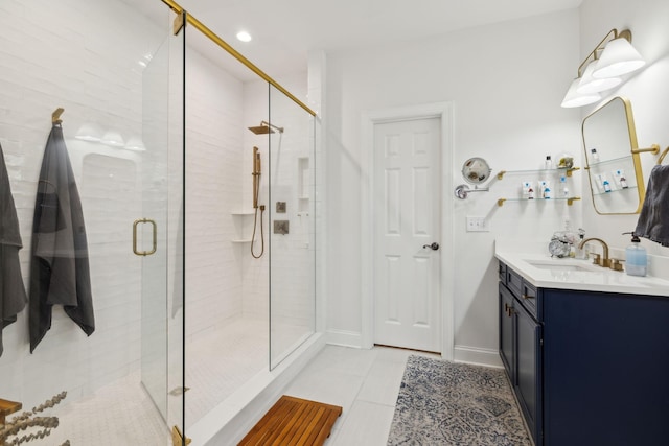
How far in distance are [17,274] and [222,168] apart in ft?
6.86

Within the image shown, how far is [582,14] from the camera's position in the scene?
2.34m

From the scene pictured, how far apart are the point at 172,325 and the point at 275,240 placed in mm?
1040

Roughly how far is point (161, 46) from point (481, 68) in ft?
7.80

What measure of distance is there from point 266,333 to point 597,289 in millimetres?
2658

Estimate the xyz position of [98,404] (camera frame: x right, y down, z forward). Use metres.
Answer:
(-1.15, 0.89, 1.52)

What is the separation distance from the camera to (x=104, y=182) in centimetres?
180

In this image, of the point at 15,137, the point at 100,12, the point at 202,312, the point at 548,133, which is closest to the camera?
the point at 15,137

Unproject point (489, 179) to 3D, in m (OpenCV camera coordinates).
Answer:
(1.28, -0.36, 2.58)

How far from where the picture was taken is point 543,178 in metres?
2.46

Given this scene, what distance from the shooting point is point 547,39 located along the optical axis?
2455mm

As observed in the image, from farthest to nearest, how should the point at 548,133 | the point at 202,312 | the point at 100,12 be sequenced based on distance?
1. the point at 202,312
2. the point at 548,133
3. the point at 100,12

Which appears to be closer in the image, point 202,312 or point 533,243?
point 533,243

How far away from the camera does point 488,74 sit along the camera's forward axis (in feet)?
8.52

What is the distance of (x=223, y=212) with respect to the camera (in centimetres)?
328

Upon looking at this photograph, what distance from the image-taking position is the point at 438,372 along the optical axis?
2.45 m

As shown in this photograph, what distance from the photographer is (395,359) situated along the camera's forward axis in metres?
2.68

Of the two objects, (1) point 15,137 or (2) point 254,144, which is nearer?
(1) point 15,137

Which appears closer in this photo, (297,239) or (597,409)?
(597,409)

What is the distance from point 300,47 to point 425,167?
1.62 meters

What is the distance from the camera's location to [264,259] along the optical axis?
3416mm

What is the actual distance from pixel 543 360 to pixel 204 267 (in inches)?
108

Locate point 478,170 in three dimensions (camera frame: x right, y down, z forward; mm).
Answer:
(1192, -433, 2596)
